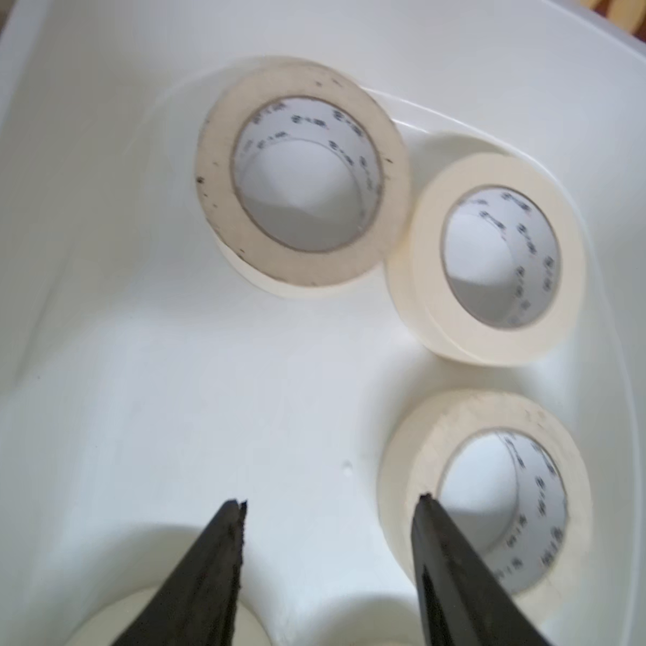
Question: Fingers open to 5 centimeters. Is the top cream-beige masking tape roll located at (301, 158) narrow enough for them? Answer yes or no.
Answer: No

Question: Against the white smooth plastic tub located at (97, 388), is the art tape roll located at (491, 308) positioned right or left in this shot?
Answer: Right

Question: Which horizontal direction does the top cream-beige masking tape roll located at (301, 158) take toward the art tape roll located at (491, 308) in this image, right or left?
Answer: Right

Question: To put the top cream-beige masking tape roll located at (301, 158) at the art tape roll located at (491, 308), which way in the frame must it move? Answer with up or down.
Answer: Down

Question: is the top cream-beige masking tape roll located at (301, 158) down or up from the white smooth plastic tub located at (97, 388) in the frame
Answer: Up

